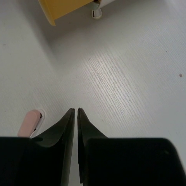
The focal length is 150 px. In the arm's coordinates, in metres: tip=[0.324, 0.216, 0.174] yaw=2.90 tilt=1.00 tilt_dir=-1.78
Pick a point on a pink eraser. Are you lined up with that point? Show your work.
Pink eraser: pixel (30, 122)
Going straight down, the gripper lands at: (83, 112)
Gap right in the image ≈ -0.094 m
Gap up in the image ≈ -0.019 m
Image right, in the arm's axes = (cos(yaw), sin(yaw)) = (cos(2.90), sin(2.90)) = (-0.971, 0.239)
Image up, in the arm's axes = (-sin(yaw), cos(yaw)) = (-0.239, -0.971)
Move = gap right × image right + gap up × image up = -0.094 × (-0.971, 0.239) + (-0.019) × (-0.239, -0.971) = (0.096, -0.004) m
New position = tip + move = (0.324, 0.216) + (0.096, -0.004) = (0.420, 0.212) m
Length of the move = √(0.096² + (-0.004)²) = 0.096 m
Lined up (within 0.02 m)? 0.096 ≥ 0.02, so no
